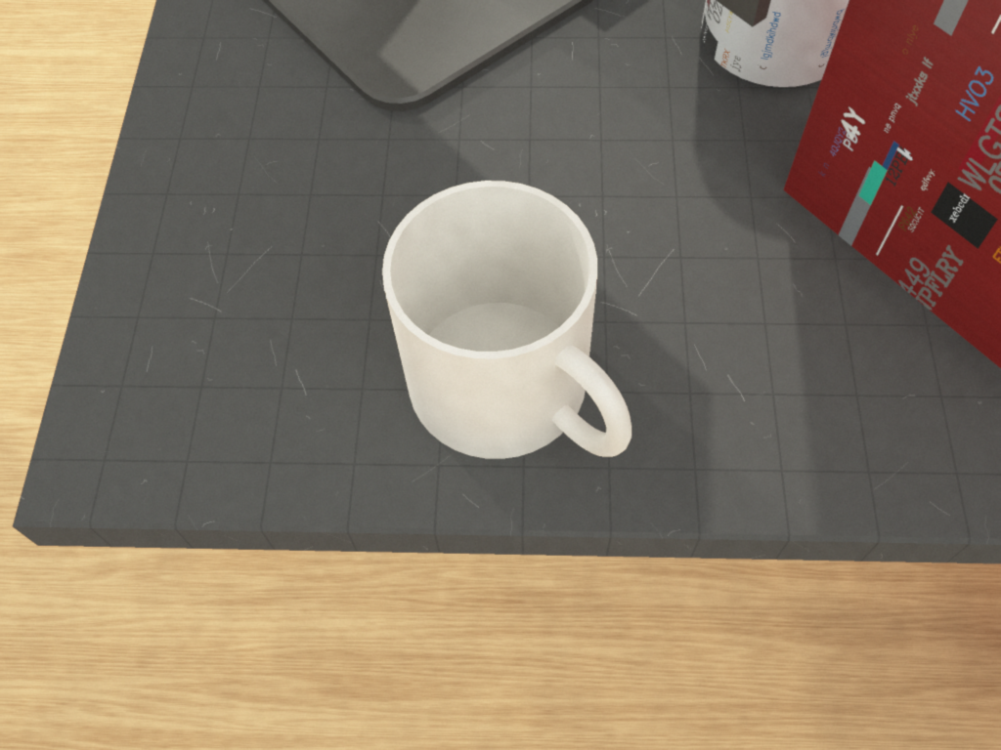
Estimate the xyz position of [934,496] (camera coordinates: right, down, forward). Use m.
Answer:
(0.189, 0.053, 0.437)

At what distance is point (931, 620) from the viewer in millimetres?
1032

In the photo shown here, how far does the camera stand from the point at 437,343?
0.374m

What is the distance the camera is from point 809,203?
50.7cm

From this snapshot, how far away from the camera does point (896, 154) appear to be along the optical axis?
43.9cm

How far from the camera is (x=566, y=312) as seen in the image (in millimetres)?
461

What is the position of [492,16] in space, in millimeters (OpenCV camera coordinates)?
(-5, -205, 571)

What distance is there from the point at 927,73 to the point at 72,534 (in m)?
0.414

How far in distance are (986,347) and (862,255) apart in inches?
2.88

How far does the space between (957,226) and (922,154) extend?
0.116 ft

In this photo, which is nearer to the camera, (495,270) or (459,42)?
(495,270)

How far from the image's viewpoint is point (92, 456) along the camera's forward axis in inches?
18.01

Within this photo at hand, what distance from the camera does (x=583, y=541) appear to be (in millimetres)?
440

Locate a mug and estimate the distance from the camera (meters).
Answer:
(499, 299), 0.483 meters

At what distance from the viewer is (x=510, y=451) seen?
1.463ft

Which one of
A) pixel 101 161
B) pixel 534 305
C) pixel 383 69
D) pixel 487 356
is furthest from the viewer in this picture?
pixel 101 161

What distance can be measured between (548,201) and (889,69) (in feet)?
0.500

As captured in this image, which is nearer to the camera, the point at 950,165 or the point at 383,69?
the point at 950,165
